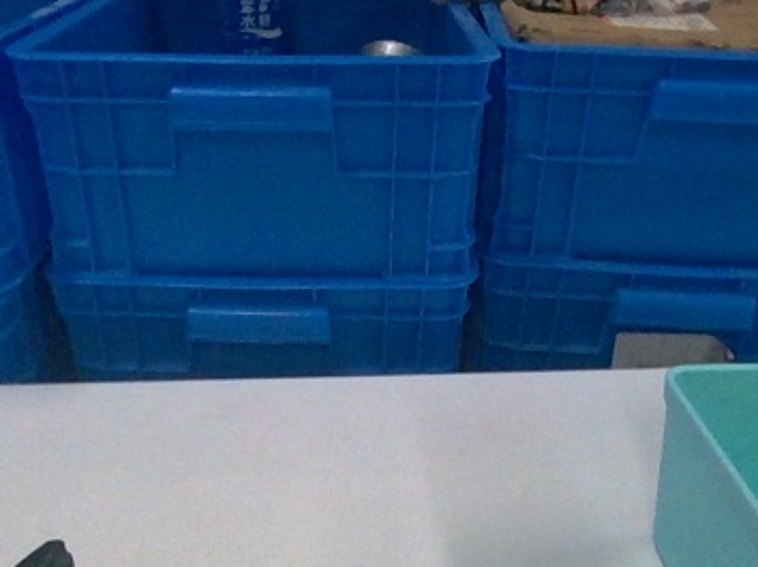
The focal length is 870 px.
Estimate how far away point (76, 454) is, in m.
0.522
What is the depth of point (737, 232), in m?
0.634
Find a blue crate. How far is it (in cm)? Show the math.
Position in the image: (311, 163)
Edges: (37, 125), (480, 125)
Apparent size = 480 - 37 = 443 px
Physical size ≈ 28.6 cm
Depth = focal length * physical size / apparent size = 870 * 28.6 / 443 = 56.2 cm
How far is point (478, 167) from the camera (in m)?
0.590
